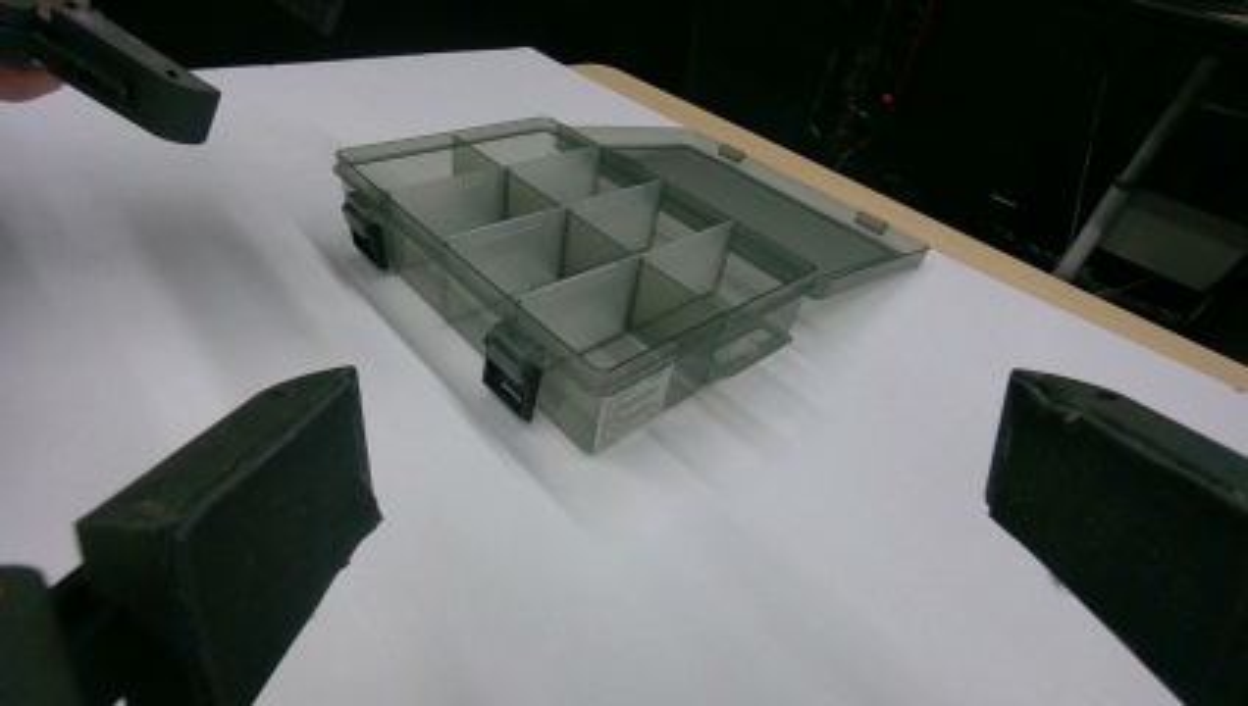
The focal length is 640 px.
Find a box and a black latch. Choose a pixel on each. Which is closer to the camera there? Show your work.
Box: at (613, 251), depth ~ 27.7 cm
Black latch: at (513, 375), depth ~ 22.6 cm
Compare the depths: 22.6 < 27.7
Closer: black latch
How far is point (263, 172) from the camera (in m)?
0.363
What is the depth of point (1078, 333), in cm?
34.3
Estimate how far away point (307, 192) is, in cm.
35.3
